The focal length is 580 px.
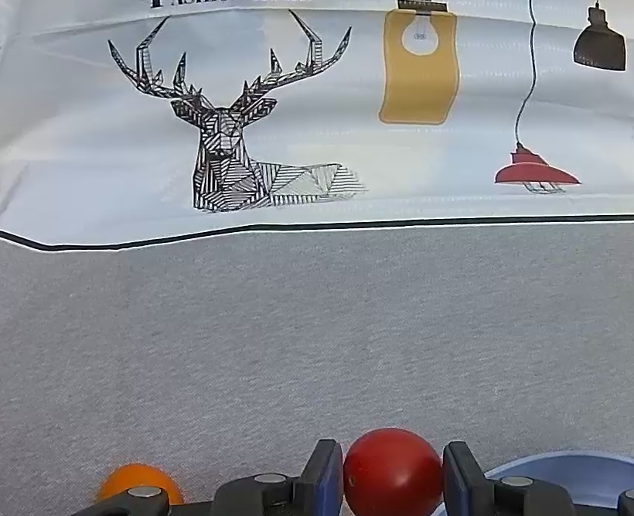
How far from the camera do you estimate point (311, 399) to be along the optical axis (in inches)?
11.56

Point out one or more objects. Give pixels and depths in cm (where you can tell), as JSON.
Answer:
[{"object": "orange fruit", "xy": [139, 476]}, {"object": "red round fruit", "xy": [392, 480], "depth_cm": 13.8}, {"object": "light blue plate", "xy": [574, 480]}]

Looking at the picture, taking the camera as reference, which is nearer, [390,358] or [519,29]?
[390,358]

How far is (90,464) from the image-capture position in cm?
25.4

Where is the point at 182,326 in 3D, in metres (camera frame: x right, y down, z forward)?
(-0.078, 0.038, 0.323)

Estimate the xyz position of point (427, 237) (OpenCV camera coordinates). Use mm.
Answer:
(76, -15, 393)

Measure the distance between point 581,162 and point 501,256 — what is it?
0.586 ft

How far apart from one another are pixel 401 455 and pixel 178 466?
15.5 cm

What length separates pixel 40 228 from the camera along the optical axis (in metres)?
0.362

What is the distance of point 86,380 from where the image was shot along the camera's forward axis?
0.290 metres

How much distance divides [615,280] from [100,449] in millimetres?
352

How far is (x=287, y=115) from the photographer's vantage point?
0.455 m

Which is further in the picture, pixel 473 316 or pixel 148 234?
pixel 148 234

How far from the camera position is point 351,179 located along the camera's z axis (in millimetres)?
438

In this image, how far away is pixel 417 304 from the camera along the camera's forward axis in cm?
34.6

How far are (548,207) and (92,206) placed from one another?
0.347 m

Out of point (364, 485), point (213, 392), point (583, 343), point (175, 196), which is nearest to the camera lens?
point (364, 485)

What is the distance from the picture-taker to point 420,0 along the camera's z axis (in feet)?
1.452
